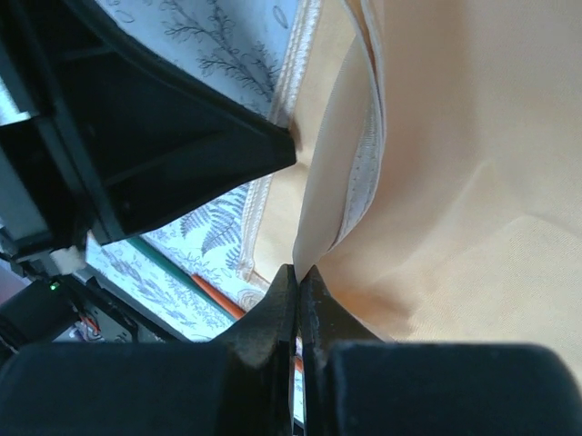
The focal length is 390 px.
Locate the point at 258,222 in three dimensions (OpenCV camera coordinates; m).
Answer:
(-0.018, 0.002, 0.223)

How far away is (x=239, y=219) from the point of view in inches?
9.07

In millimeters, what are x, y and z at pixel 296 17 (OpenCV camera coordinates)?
(2, -75, 148)

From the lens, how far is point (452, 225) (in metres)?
0.162

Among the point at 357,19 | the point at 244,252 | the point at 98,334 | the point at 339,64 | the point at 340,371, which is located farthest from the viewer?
the point at 98,334

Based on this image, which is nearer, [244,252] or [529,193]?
[529,193]

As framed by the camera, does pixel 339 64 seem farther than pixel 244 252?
No

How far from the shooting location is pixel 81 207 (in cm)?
12.9

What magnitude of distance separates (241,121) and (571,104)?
4.37 inches

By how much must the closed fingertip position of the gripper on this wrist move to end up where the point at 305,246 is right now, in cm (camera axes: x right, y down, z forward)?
(0.2, -1.0, -1.0)

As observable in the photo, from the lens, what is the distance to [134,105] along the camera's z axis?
0.427 ft

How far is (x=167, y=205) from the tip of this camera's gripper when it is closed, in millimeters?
56

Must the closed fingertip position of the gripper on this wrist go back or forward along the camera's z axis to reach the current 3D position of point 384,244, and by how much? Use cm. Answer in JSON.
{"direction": "forward", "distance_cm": 3.4}

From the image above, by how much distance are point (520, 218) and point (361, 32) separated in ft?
0.296

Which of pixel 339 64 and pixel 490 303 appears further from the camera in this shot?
pixel 490 303

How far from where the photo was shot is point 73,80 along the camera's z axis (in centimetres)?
11.7

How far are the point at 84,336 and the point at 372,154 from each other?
1.558ft

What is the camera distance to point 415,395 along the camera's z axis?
0.099ft

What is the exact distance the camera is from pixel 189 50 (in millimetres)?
182

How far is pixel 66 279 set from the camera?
42.4 cm

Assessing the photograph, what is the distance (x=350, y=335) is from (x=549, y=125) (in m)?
0.100

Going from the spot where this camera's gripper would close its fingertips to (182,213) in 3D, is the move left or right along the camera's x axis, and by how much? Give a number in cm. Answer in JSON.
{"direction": "left", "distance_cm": 4.5}

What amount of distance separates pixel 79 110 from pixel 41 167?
2.0 cm

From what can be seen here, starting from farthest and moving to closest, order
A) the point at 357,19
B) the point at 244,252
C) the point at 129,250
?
the point at 129,250
the point at 244,252
the point at 357,19

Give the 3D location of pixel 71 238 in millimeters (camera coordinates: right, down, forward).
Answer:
(-67, 6, 121)

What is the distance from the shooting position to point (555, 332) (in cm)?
16.4
